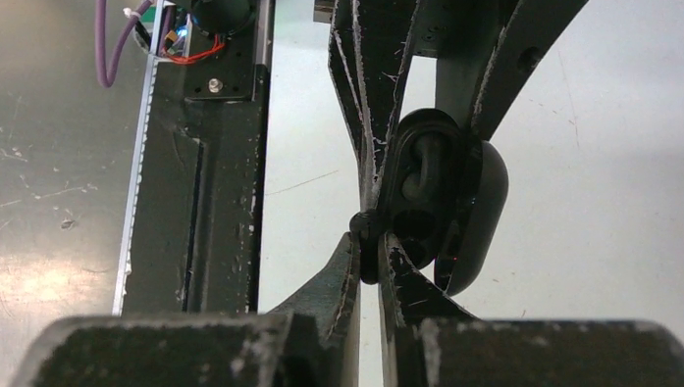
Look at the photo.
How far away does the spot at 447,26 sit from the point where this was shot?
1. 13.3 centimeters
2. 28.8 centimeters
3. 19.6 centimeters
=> 1
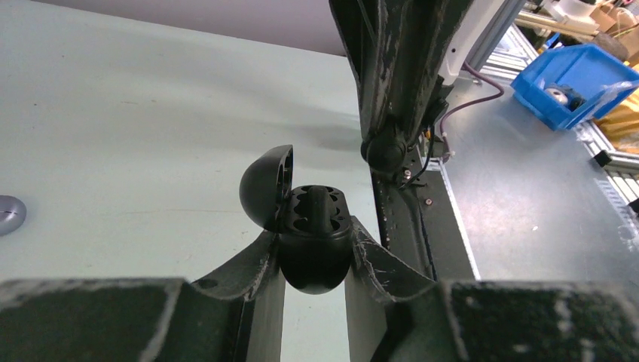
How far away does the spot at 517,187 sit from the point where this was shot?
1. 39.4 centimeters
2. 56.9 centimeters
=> 2
